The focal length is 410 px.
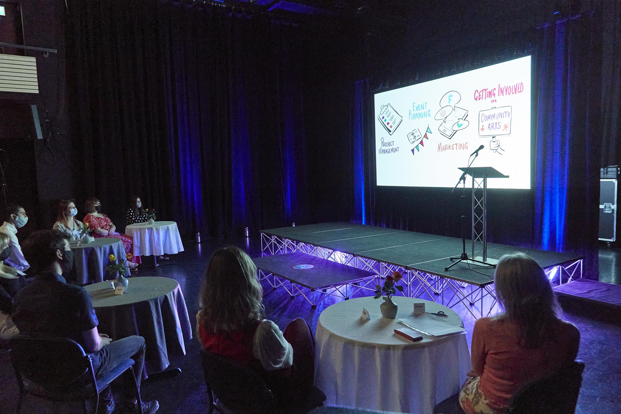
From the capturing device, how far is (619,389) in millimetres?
2676

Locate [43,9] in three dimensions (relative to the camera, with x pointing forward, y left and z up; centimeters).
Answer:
(674, 443, 329)

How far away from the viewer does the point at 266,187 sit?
948 centimetres

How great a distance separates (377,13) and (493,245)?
435 centimetres

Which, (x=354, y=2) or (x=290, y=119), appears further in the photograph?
(x=290, y=119)

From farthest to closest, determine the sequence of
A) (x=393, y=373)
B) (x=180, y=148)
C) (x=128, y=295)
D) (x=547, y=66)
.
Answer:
(x=180, y=148) > (x=547, y=66) > (x=128, y=295) > (x=393, y=373)

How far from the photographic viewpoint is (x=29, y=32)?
6.63 m

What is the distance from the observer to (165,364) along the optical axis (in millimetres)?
2857

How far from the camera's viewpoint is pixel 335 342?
215 cm

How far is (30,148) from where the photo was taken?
6801 millimetres

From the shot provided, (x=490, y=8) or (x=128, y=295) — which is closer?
(x=128, y=295)

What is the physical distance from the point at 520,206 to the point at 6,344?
568 centimetres

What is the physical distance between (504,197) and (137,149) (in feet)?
21.3

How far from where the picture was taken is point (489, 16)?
5652 millimetres

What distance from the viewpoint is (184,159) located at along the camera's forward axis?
8523mm

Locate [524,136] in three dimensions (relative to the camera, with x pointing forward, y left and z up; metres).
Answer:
(5.23, -2.77, 0.91)

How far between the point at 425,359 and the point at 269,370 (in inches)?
31.0

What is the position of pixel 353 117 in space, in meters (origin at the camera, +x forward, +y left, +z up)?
(8.37, -0.88, 1.84)

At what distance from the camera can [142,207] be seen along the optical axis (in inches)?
308

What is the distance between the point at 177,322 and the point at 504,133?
4708 mm

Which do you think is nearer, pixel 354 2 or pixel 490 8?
pixel 490 8

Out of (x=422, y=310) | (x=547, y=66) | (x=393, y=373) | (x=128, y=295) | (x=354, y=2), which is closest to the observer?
(x=393, y=373)

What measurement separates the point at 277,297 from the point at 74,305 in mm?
2999
